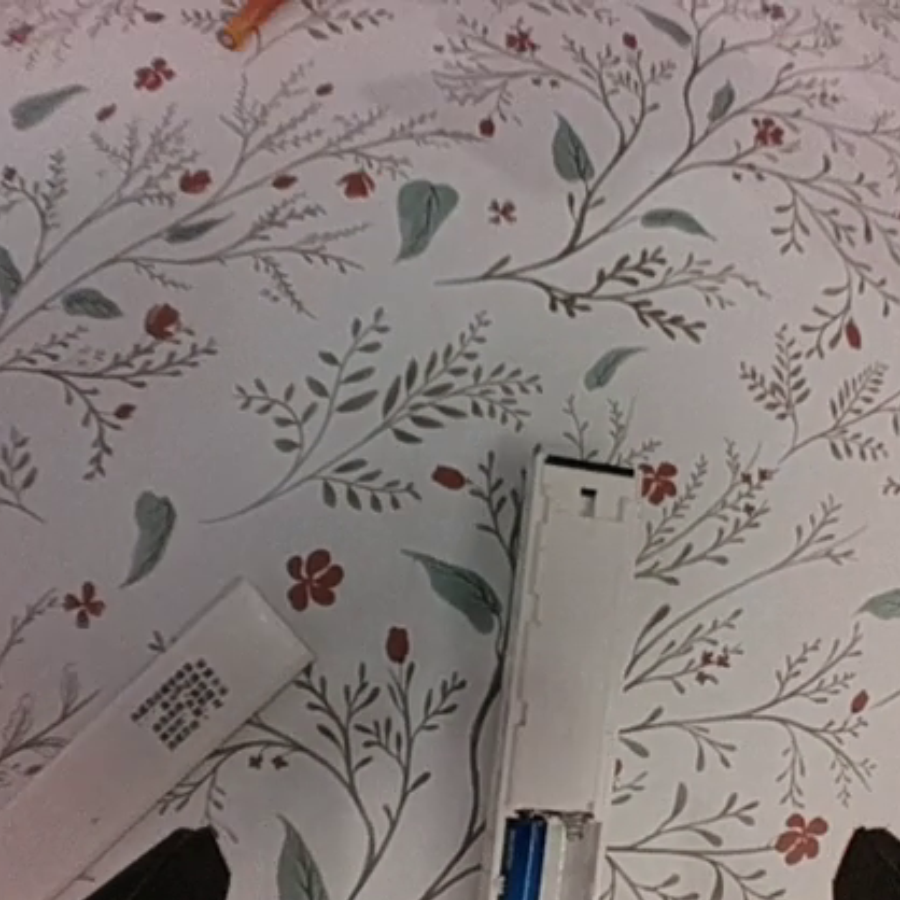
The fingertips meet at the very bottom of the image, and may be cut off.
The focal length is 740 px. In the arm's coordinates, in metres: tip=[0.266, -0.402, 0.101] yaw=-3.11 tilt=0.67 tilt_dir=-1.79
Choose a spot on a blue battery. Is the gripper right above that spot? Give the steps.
Blue battery: at (522, 870)
Going straight down, the gripper lands at: (458, 777)
Offset right in the image ≈ 0.014 m
Offset up in the image ≈ -0.022 m
Image right, in the arm's axes = (cos(yaw), sin(yaw)) = (cos(-3.11), sin(-3.11)) = (-1.000, -0.032)
Image up, in the arm's axes = (-sin(yaw), cos(yaw)) = (0.032, -1.000)
Move = offset right × image right + offset up × image up = 0.014 × (-1.000, -0.032) + (-0.022) × (0.032, -1.000) = (-0.015, 0.022) m
Goal = tip + move = (0.266, -0.402) + (-0.015, 0.022) = (0.251, -0.380) m
Length of the move = √((-0.015)² + 0.022²) = 0.027 m
Lined up (within 0.02 m)? 0.027 ≥ 0.02, so no
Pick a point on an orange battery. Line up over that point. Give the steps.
Orange battery: at (240, 31)
Going straight down, the gripper lands at: (458, 777)
Offset right in the image ≈ -0.092 m
Offset up in the image ≈ 0.251 m
Image right, in the arm's axes = (cos(yaw), sin(yaw)) = (cos(-3.11), sin(-3.11)) = (-1.000, -0.032)
Image up, in the arm's axes = (-sin(yaw), cos(yaw)) = (0.032, -1.000)
Move = offset right × image right + offset up × image up = -0.092 × (-1.000, -0.032) + 0.251 × (0.032, -1.000) = (0.100, -0.248) m
Goal = tip + move = (0.266, -0.402) + (0.100, -0.248) = (0.366, -0.650) m
Length of the move = √(0.100² + (-0.248)²) = 0.267 m
Lined up before the move (within 0.02 m)? 0.267 ≥ 0.02, so no
